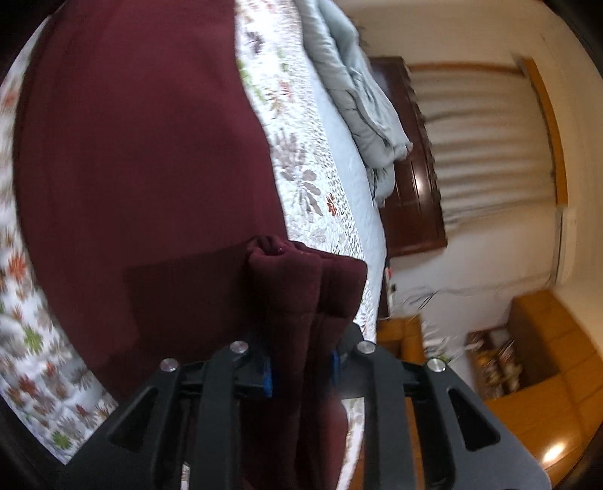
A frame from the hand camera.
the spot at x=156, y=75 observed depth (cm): 9.5
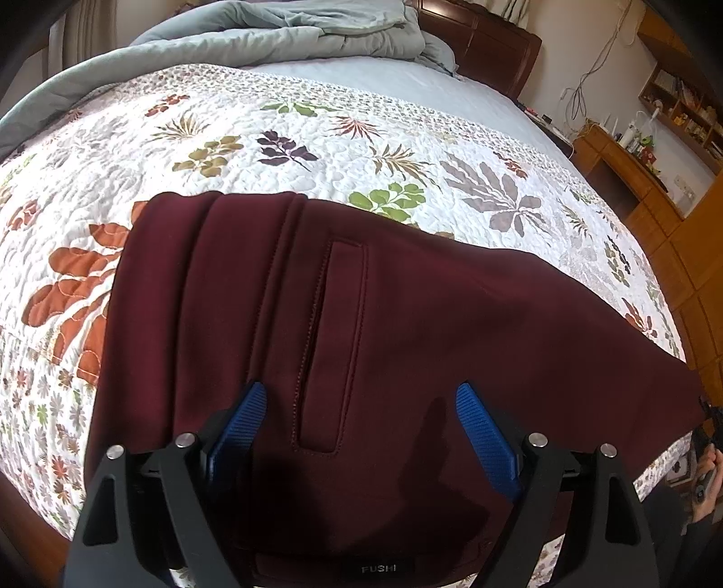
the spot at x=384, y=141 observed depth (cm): 32.0
